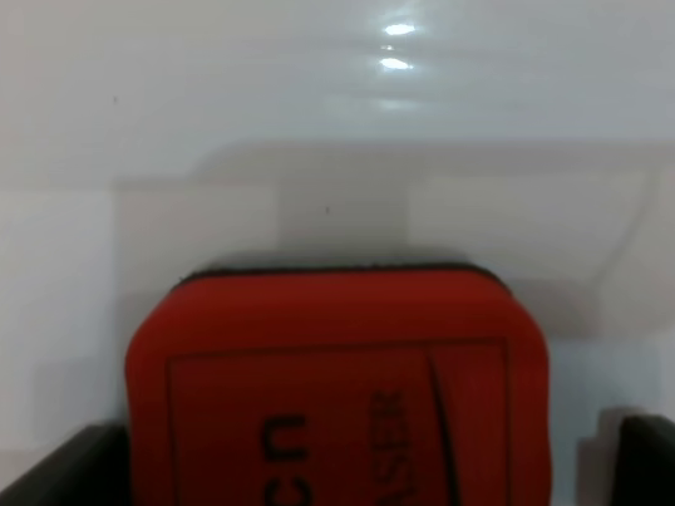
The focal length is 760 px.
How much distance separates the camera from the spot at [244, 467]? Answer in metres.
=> approximately 0.097 m
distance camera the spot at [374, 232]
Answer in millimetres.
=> approximately 115 mm
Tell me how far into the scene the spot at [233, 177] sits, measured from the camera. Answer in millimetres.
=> approximately 113 mm
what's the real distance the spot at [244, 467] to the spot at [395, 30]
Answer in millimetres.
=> approximately 64 mm
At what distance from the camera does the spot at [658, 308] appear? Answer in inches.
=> approximately 4.7 in
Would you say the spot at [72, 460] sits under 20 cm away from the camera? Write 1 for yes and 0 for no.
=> 1
